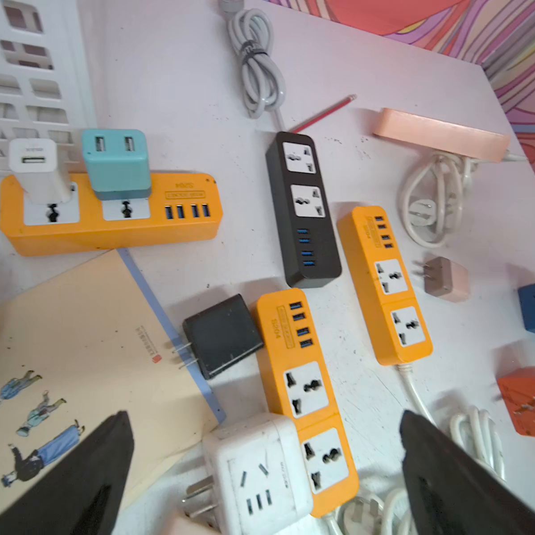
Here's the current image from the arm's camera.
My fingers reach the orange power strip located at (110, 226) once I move 0.117 m left, 0.008 m up and 0.155 m forward.
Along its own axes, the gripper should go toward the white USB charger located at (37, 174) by 0.146 m left and 0.049 m up.
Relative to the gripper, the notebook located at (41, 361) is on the left.
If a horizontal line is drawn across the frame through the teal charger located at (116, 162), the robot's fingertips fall below it.
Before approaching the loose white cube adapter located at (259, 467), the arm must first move 0.002 m left and 0.107 m down.
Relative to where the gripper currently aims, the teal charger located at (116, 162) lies 0.099 m left and 0.054 m up.
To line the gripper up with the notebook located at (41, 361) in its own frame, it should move 0.157 m left and 0.066 m down.
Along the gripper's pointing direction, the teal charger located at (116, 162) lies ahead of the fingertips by 0.148 m.
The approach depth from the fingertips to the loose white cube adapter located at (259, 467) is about 0.053 m.
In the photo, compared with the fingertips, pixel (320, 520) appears lower.
